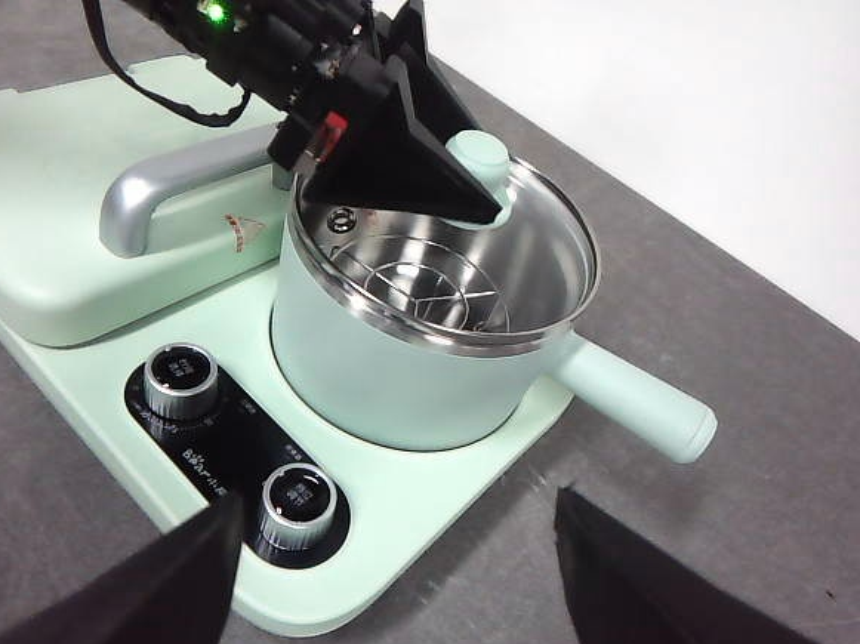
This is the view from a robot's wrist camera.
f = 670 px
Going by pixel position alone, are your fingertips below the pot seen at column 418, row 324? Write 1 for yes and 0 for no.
1
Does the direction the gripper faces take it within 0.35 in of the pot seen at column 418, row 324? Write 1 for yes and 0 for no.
0
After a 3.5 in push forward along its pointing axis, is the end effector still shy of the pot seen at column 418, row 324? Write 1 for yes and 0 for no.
1
